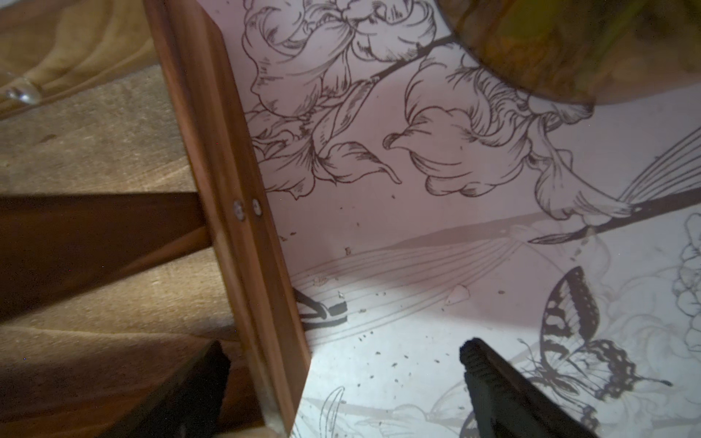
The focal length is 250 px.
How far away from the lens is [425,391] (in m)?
0.117

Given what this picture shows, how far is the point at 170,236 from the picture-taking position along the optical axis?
0.065m

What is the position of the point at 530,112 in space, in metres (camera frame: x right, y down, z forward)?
(0.078, -0.040, 0.103)

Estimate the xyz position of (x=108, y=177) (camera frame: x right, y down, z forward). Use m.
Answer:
(-0.112, -0.017, 0.117)

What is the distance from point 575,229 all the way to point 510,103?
5.8 centimetres

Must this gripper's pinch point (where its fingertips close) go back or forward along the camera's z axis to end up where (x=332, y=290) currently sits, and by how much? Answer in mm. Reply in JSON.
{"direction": "forward", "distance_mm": 21}

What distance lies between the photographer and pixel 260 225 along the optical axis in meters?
0.101

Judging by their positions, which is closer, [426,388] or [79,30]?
[79,30]

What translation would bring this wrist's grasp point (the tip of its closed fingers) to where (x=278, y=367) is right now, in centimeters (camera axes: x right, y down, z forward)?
(-2.4, 0.1, -0.7)

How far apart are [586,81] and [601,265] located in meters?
0.072

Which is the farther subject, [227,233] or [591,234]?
[591,234]

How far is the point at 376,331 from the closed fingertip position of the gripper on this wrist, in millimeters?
26

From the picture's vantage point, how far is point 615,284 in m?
0.107

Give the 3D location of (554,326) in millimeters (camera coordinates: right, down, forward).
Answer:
(95, 47, 111)

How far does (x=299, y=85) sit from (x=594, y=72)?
0.114m

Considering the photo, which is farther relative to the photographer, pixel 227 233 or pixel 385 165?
pixel 385 165

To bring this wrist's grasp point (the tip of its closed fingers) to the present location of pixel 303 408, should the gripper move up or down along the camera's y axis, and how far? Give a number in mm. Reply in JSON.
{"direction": "down", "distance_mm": 39}

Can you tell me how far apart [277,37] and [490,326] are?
0.154 m

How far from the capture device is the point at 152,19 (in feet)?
0.248

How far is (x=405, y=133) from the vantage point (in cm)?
10.7

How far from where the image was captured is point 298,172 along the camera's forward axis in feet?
0.369

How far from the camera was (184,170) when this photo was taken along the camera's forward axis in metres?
0.115

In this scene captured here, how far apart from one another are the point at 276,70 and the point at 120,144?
81 millimetres

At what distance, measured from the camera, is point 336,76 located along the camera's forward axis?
4.24 inches

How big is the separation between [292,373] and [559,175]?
134mm
